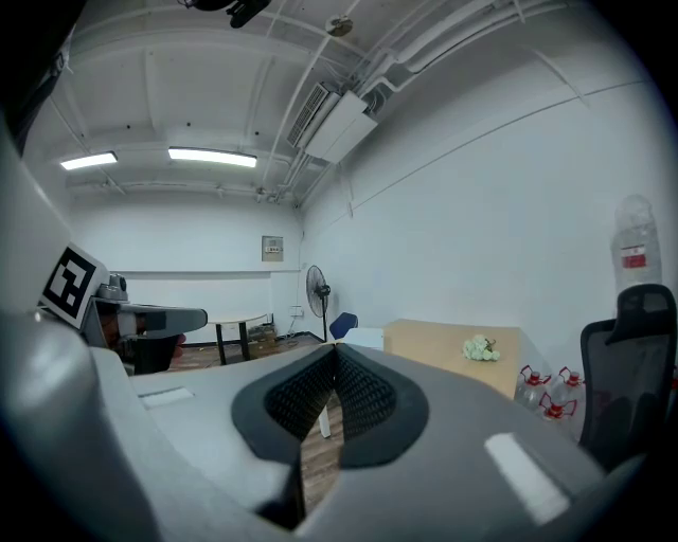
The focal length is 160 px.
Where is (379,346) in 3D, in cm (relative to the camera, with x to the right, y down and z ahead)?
(22.2, 41.3, 76.3)

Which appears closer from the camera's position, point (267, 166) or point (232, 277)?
point (267, 166)

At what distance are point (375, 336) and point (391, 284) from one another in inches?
30.80

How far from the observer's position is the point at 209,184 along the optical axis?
232.5 cm

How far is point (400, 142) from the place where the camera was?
4.693ft

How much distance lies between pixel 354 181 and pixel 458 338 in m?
2.203

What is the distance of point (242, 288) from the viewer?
9.453 ft

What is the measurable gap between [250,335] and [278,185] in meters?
2.844

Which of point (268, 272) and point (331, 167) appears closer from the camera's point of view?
point (331, 167)

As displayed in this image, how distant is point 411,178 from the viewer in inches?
53.14

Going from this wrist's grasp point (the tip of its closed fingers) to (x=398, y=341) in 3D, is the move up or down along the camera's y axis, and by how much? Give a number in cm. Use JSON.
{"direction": "down", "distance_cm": 42.1}

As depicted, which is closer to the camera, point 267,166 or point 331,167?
point 267,166

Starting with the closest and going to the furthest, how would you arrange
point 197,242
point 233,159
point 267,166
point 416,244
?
1. point 416,244
2. point 233,159
3. point 267,166
4. point 197,242

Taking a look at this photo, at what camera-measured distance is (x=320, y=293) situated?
2.281m

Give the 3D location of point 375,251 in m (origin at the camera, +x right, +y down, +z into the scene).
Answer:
(0.439, -0.176, 1.785)

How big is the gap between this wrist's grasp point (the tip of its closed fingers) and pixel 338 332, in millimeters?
1658

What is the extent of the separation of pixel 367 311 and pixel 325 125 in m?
2.205

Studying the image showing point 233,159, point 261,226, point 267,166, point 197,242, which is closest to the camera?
point 233,159

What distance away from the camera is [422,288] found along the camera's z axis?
4.260 feet

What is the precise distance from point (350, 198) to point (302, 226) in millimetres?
1772

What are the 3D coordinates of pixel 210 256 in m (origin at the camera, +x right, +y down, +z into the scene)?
(-2.401, -0.193, 2.583)

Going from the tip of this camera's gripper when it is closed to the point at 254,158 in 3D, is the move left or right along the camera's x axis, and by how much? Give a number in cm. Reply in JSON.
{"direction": "left", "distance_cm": 106.1}

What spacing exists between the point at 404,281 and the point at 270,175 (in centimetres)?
298.6

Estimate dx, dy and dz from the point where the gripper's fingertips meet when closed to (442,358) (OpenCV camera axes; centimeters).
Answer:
(51.8, 39.2, 52.7)

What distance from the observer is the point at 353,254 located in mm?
2119

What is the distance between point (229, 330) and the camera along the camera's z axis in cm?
270.0

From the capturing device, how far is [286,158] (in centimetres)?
223.3
